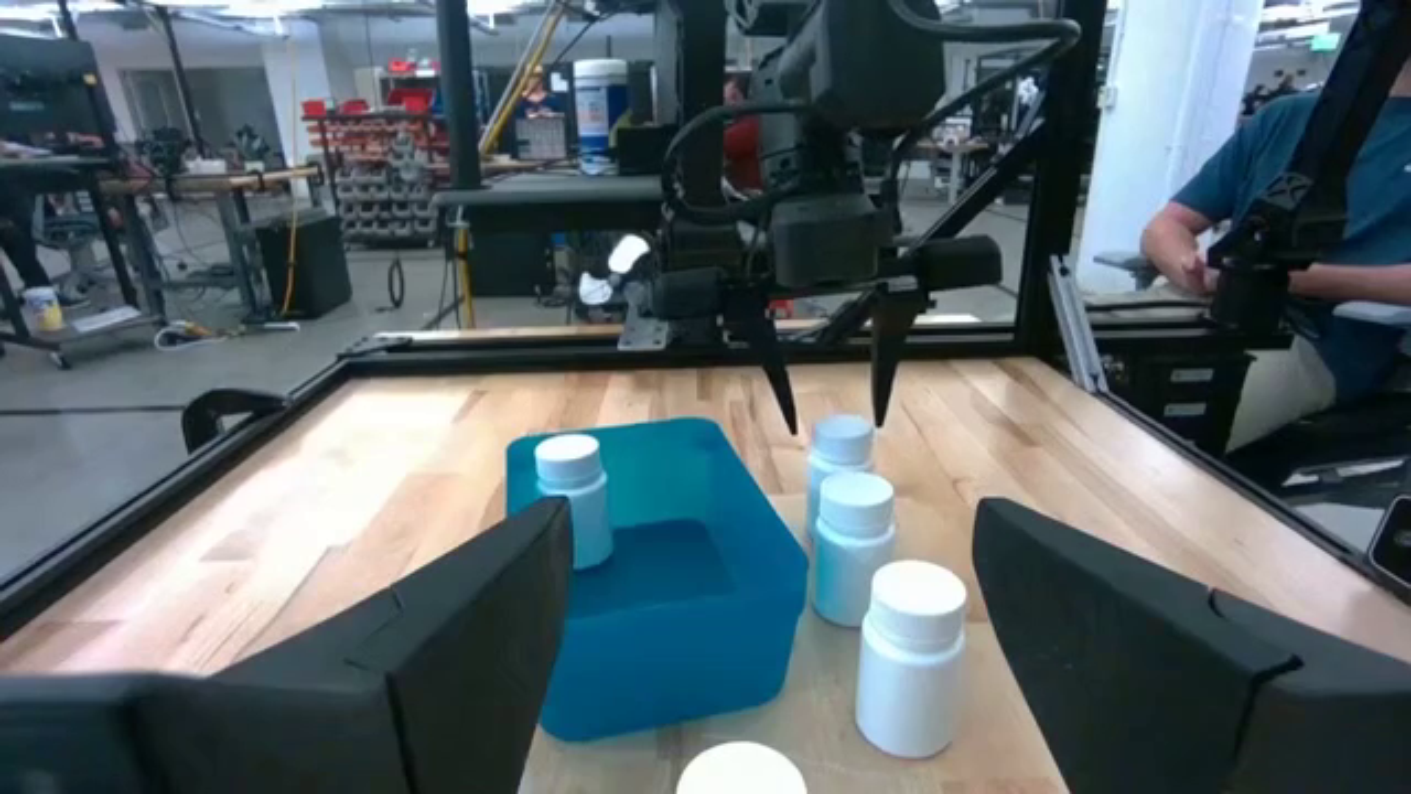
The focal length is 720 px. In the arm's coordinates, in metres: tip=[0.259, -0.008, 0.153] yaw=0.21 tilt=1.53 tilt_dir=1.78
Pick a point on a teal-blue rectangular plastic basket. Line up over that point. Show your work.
Teal-blue rectangular plastic basket: at (664, 583)
Going straight down, the gripper lands: below the image
Error right in the image ≈ -0.041 m
Error up in the image ≈ 0.256 m
Image right, in the arm's axes = (cos(yaw), sin(yaw)) = (cos(0.21), sin(0.21)) = (0.978, 0.208)
Image up, in the arm's axes = (-sin(yaw), cos(yaw)) = (-0.208, 0.978)
Move = error right × image right + error up × image up = -0.041 × (0.978, 0.208) + 0.256 × (-0.208, 0.978) = (-0.093, 0.242) m
Target = tip + move = (0.259, -0.008) + (-0.093, 0.242) = (0.166, 0.234) m
Distance to move = √((-0.093)² + 0.242²) = 0.259 m
Lined up before the move (within 0.02 m)? 0.259 ≥ 0.02, so no
